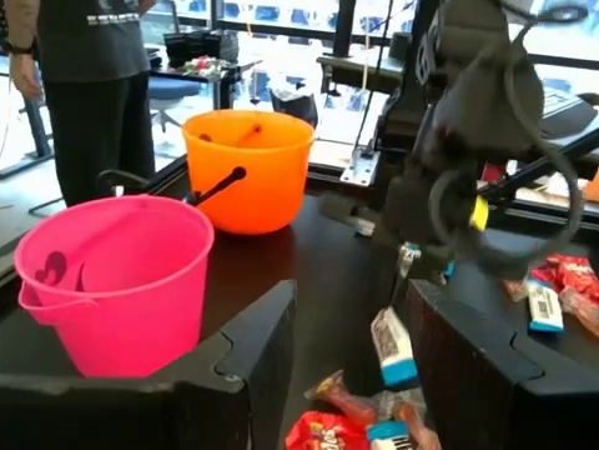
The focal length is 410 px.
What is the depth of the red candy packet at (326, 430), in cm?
32.5
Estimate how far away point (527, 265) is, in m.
0.311
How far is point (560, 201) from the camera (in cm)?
72.3
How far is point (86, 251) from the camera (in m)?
0.373
